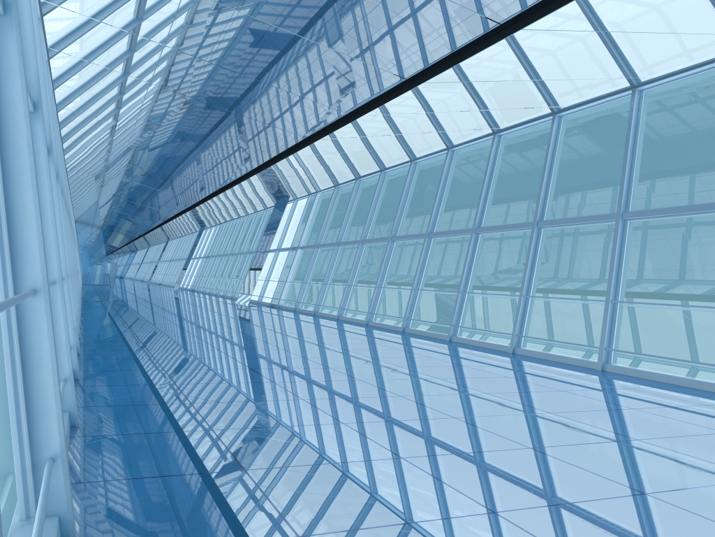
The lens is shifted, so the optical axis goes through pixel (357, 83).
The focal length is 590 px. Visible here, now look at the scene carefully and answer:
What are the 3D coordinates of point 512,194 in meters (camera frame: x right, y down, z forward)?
(11.79, 8.38, 45.08)

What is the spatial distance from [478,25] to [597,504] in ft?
13.4

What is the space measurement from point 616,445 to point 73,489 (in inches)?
143

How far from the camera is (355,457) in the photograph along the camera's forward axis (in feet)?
12.1

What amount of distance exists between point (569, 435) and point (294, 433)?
2096 millimetres

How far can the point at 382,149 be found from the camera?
549 inches

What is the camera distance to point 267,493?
9.86 feet

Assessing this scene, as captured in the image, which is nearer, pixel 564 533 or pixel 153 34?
pixel 564 533

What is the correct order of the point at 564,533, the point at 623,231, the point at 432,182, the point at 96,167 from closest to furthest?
the point at 564,533, the point at 623,231, the point at 96,167, the point at 432,182

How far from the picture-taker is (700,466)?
12.6 feet

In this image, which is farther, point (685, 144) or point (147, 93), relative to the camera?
point (685, 144)

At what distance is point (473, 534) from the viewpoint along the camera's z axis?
2628 mm

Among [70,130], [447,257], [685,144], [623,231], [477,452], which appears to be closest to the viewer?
[477,452]

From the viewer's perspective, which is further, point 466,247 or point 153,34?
point 466,247

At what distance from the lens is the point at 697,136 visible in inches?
2089

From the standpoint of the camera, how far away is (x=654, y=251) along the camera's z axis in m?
48.8

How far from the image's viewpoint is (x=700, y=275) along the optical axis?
161ft

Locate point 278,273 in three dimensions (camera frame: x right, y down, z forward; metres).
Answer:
(-3.11, 7.44, 23.22)

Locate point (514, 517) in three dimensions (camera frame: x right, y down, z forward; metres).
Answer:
(0.75, 2.08, 2.84)

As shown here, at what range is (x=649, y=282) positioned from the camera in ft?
157

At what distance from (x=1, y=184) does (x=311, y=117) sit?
7.44 metres

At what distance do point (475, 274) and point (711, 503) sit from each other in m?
39.1

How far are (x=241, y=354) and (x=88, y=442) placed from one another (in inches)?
193
